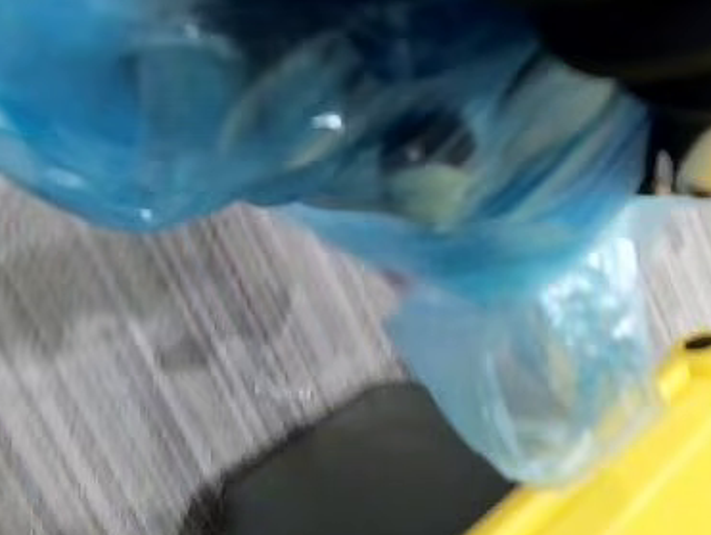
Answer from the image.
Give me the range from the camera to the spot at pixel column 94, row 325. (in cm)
The depth is 56.6 cm.
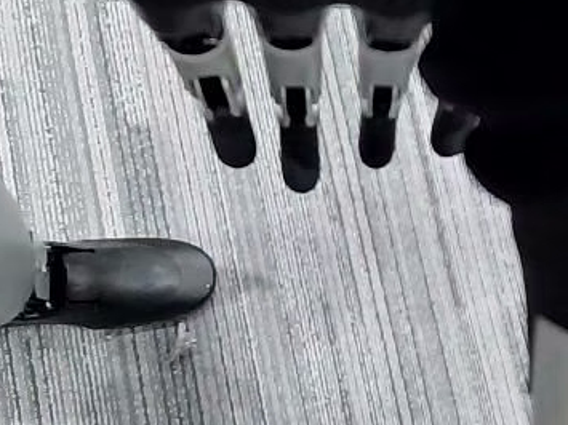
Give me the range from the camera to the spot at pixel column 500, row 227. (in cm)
The depth is 45.0 cm.
